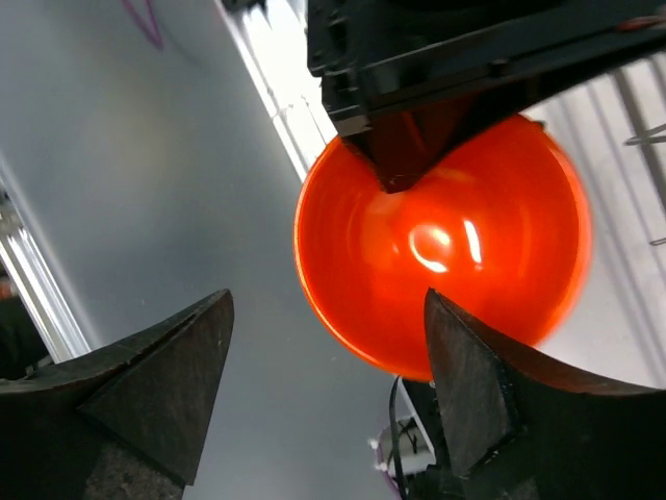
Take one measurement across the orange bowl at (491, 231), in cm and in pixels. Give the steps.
Actual size ≈ 11.2 cm
Edges: (297, 270), (590, 232)
Size in the image = sqrt((590 - 297)^2 + (270 - 232)^2) = 295 px
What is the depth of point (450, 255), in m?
0.205
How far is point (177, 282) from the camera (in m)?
0.516
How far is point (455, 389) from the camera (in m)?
0.103
